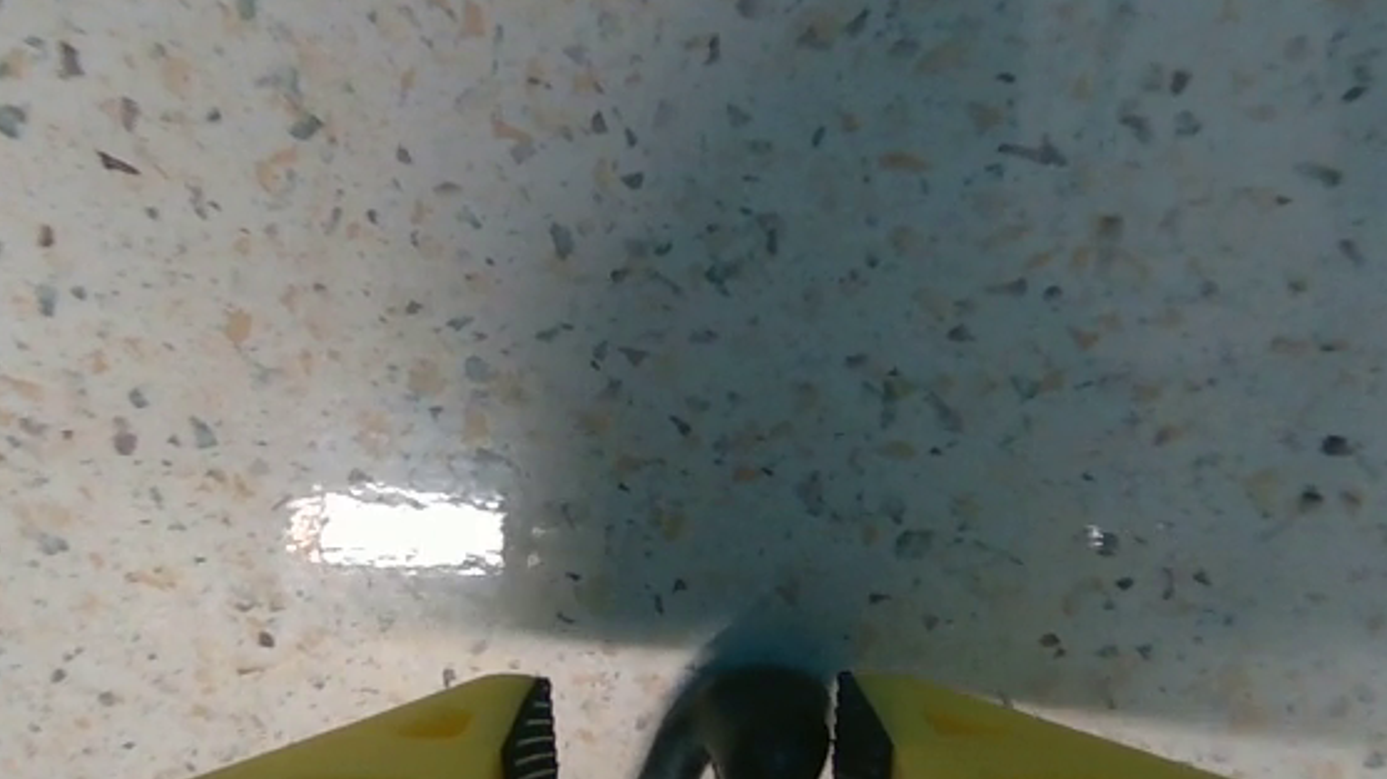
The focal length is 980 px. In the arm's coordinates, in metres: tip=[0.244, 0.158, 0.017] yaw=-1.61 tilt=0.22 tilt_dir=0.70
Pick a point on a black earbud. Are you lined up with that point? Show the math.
Black earbud: pixel (755, 745)
Spot straight below the gripper: (704, 672)
Error right in the picture ≈ 0.005 m
Error up in the picture ≈ -0.003 m
Picture right, in the arm's axes = (cos(yaw), sin(yaw)) = (cos(-1.61), sin(-1.61)) = (-0.039, -0.999)
Picture up, in the arm's axes = (-sin(yaw), cos(yaw)) = (0.999, -0.039)
Move = error right * picture right + error up * picture up = 0.005 * (-0.039, -0.999) + (-0.003) * (0.999, -0.039) = (-0.003, -0.005) m
Target = tip + move = (0.244, 0.158) + (-0.003, -0.005) = (0.241, 0.153) m
Distance to move = sqrt((-0.003)^2 + (-0.005)^2) = 0.006 m
Lined up (within 0.02 m)? 0.006 < 0.02, so yes
